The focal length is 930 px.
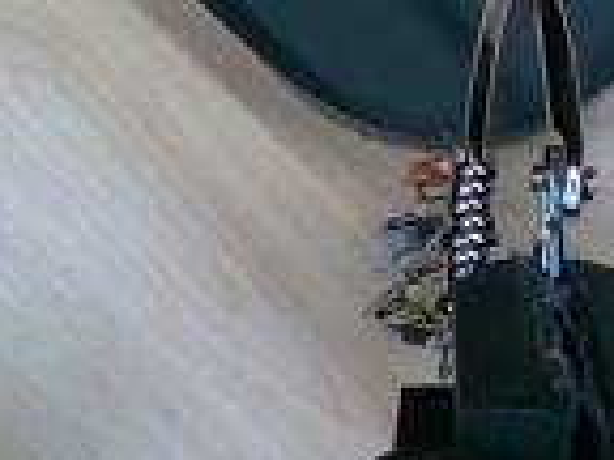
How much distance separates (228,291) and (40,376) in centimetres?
6.6

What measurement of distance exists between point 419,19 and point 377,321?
0.098 metres

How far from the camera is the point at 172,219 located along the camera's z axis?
0.310 metres

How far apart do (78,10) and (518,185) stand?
0.493 ft

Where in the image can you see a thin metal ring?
(522, 40)

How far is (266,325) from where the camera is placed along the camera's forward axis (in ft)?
0.998

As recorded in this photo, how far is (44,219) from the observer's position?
1.038ft

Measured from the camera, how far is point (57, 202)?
1.036 ft

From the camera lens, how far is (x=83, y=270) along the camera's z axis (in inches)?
12.35

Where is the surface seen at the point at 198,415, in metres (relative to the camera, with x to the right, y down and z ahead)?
(-0.034, 0.060, 0.306)

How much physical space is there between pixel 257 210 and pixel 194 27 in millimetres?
62

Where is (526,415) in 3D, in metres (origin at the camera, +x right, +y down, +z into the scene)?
(0.020, 0.017, 0.081)

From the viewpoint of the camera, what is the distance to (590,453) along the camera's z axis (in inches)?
3.25

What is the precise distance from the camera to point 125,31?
31.5 centimetres

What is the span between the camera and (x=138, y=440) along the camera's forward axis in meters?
0.309
